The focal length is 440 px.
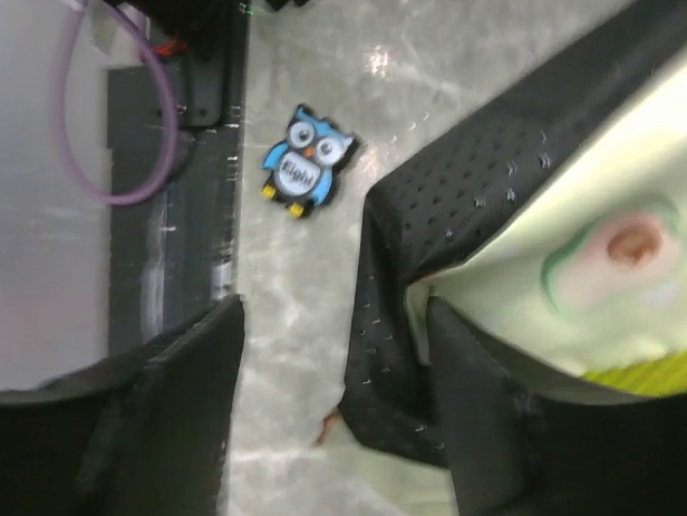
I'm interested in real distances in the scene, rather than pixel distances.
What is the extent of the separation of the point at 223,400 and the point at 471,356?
0.230 feet

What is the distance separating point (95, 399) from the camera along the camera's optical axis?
6.6 centimetres

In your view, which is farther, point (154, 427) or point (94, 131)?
point (94, 131)

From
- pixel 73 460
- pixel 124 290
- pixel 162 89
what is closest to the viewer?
pixel 73 460

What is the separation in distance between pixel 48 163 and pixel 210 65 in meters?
0.182

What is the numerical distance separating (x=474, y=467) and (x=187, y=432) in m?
0.062

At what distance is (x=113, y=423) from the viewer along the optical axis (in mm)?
68

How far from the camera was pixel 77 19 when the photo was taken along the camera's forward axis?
37.0 cm

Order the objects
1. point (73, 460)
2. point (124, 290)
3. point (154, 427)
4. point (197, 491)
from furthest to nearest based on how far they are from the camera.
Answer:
point (124, 290) → point (197, 491) → point (154, 427) → point (73, 460)

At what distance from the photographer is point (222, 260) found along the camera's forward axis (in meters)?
0.342

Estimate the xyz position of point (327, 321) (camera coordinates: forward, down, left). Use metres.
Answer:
(0.320, 0.046, 0.012)

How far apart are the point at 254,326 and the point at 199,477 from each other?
9.29 inches

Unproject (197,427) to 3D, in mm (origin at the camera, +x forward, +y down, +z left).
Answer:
(103, 40, 34)

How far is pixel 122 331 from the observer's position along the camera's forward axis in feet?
1.221

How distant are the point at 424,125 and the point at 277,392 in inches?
8.75

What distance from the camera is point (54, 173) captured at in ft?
1.269

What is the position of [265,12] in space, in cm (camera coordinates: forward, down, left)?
(32.3, -18.2, 5.8)

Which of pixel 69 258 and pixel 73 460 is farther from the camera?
pixel 69 258

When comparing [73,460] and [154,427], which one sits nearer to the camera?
[73,460]

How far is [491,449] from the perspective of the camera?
0.259ft

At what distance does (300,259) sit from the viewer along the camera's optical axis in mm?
325

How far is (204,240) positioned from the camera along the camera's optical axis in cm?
34.5
